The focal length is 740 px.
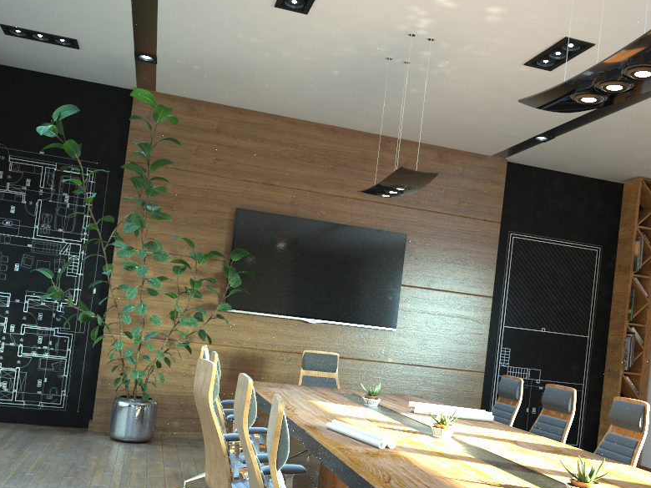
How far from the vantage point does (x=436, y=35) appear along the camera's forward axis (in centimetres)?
583

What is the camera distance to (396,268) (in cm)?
872

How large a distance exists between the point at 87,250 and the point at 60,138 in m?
1.22

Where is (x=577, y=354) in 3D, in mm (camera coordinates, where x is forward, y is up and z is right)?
(9360, -1434, 3264)

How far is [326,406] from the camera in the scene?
5.33 metres

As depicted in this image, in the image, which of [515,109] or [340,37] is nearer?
[340,37]

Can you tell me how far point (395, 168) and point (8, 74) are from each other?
430 centimetres

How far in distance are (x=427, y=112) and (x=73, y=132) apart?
149 inches

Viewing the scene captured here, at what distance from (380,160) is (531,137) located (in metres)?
1.77

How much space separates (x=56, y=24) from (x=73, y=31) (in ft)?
0.51

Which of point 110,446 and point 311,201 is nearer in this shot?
point 110,446

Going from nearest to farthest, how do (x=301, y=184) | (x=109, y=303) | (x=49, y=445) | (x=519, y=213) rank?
1. (x=49, y=445)
2. (x=109, y=303)
3. (x=301, y=184)
4. (x=519, y=213)

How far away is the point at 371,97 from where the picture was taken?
753cm

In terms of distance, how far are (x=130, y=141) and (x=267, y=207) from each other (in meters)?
1.62

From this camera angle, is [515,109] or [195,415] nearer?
[515,109]

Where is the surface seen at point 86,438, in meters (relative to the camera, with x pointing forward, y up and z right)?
(7.38, -1.94, -2.38)

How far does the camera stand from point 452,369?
349 inches

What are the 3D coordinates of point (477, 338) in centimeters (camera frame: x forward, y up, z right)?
(895, -116, 187)

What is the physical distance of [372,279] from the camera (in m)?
8.64

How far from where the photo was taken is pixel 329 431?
4055mm

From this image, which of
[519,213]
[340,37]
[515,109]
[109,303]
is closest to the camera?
[340,37]

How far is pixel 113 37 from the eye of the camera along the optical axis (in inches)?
269

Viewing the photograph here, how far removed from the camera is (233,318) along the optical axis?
27.2ft
